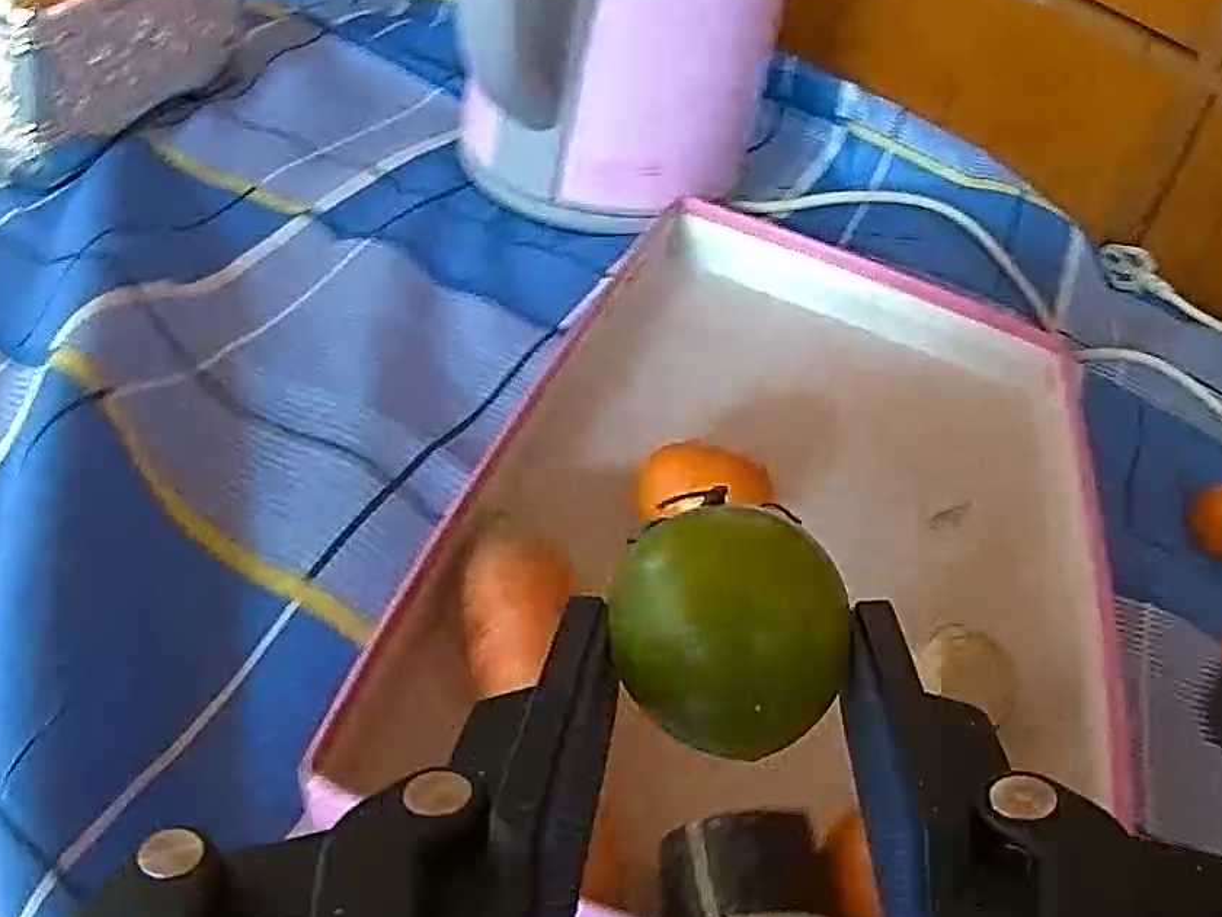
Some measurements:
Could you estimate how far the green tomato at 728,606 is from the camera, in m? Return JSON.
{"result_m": 0.104}
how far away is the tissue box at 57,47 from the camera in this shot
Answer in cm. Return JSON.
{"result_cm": 29.5}
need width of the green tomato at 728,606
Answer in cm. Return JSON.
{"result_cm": 3.0}
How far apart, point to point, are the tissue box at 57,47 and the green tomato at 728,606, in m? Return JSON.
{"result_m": 0.395}
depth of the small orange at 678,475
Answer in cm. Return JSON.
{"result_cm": 24.8}
